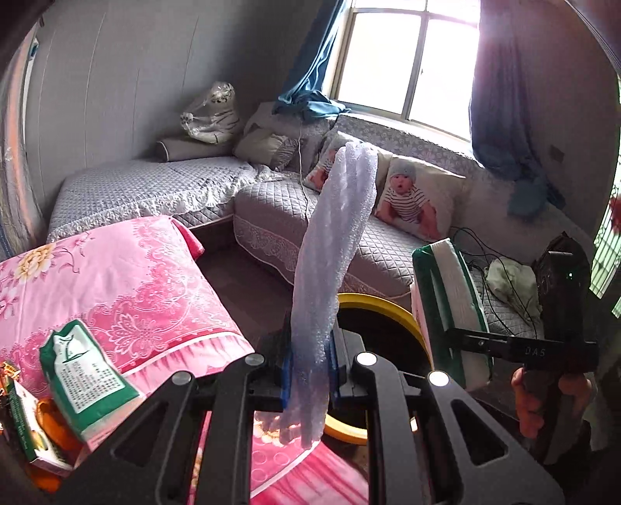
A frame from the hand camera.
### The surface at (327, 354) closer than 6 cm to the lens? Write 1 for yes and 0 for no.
0

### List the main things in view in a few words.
Sofa, cushions, curtains, pink-covered table, green-and-white packets, bubble wrap, bin, grippers

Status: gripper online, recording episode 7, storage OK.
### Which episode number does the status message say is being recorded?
The status message says episode 7 is being recorded.

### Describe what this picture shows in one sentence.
A black gripper holds a strip of bubble wrap near a yellow-rimmed bin, beside a table with a pink cloth, while another gripper on the right holds a green-and-white packet in front of a grey corner sofa.

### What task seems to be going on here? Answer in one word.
Tidying

